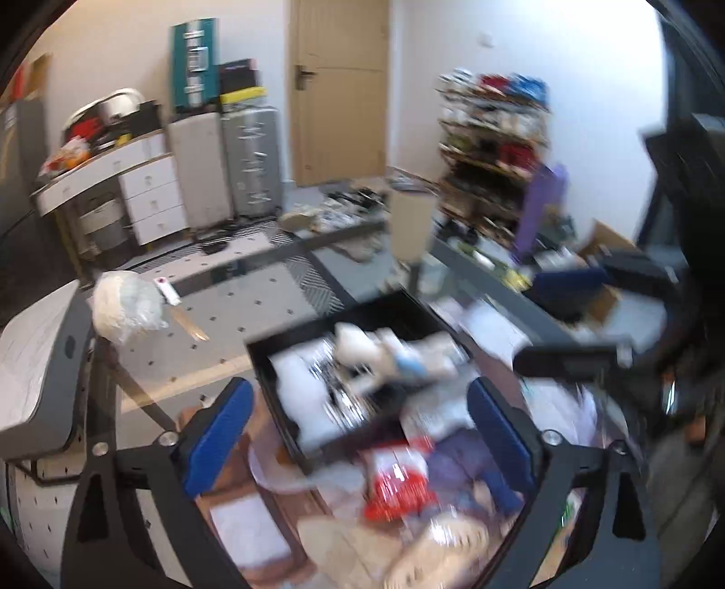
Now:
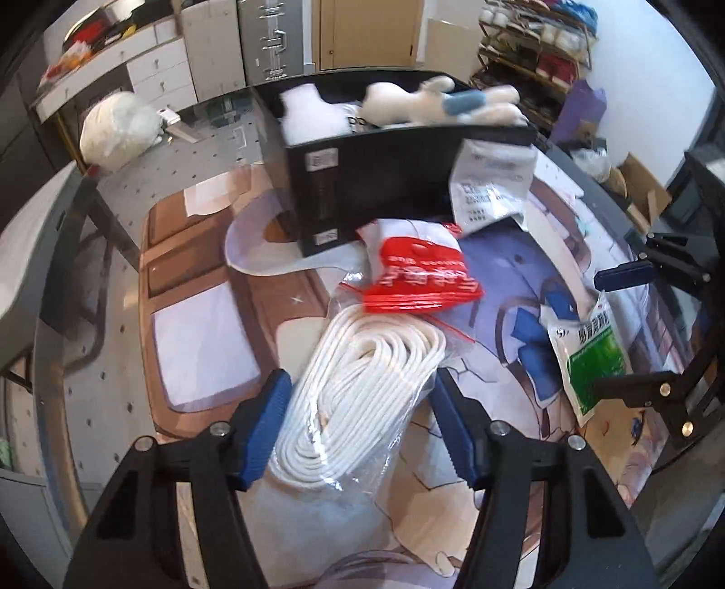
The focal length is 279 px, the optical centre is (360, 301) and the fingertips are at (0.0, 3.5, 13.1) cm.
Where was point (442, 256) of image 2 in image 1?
[412, 479]
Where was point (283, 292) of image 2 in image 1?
[296, 502]
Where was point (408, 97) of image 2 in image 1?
[368, 352]
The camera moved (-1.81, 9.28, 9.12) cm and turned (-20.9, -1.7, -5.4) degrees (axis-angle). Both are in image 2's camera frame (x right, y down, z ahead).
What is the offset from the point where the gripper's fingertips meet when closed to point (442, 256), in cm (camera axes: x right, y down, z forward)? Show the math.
In image 1: (412, 479)
Lens distortion: too large to triangulate
Depth ≈ 13.3 cm
Right of the camera ≈ 4.1 cm
Down from the camera ≈ -2.2 cm
From the fingertips = (right, down, depth) - fingertips = (4.1, -2.2, 13.3) - (0.0, 3.5, 13.1) = (4.1, -5.7, 0.2) cm
Between the fingers? no
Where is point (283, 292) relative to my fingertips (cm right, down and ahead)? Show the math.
In image 1: (296, 502)
Lens distortion: too large to triangulate
Depth ≈ 14.8 cm
Right of the camera = (x - centre x) · depth / focal length = (283 - 360) · 14.8 / 279 = -4.1 cm
Down from the camera = (y - centre y) · depth / focal length = (292 - 301) · 14.8 / 279 = -0.5 cm
From the fingertips = (right, down, depth) - fingertips = (-4.1, -0.5, 14.8) - (0.0, 3.5, 13.1) = (-4.1, -4.0, 1.7) cm
Between the fingers? no
